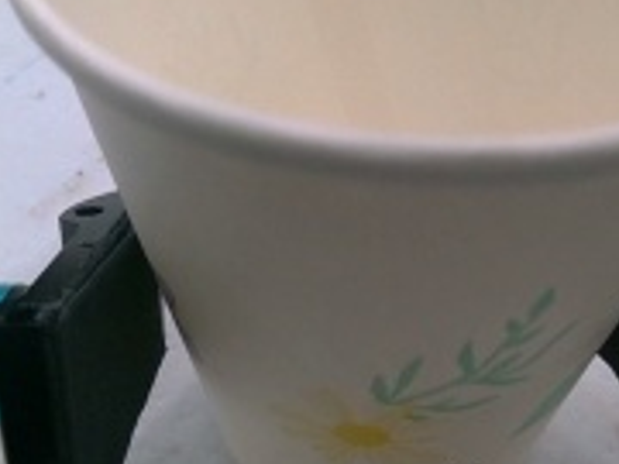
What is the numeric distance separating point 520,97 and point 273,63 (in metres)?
0.03

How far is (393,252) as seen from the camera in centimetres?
4.7

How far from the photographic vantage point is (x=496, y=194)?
0.04 m

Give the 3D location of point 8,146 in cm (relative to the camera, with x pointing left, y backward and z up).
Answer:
(6.6, -16.5, 1.9)

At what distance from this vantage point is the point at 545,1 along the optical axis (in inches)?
3.24

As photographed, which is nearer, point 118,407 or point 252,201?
point 252,201

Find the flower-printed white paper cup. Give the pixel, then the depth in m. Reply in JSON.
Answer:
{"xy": [414, 166], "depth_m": 0.041}

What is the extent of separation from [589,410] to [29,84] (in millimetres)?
141

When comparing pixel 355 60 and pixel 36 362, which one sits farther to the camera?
pixel 355 60

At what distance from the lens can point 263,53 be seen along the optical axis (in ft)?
0.29

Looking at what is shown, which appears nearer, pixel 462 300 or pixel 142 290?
pixel 462 300

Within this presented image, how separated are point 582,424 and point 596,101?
6.4 cm

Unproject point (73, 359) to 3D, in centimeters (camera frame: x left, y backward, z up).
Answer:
(2.3, -7.4, -1.3)

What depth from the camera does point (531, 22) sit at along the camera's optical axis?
8.4 cm

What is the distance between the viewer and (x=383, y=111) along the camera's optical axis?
0.325ft

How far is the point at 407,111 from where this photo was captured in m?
0.10

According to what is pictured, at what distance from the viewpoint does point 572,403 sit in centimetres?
12.4
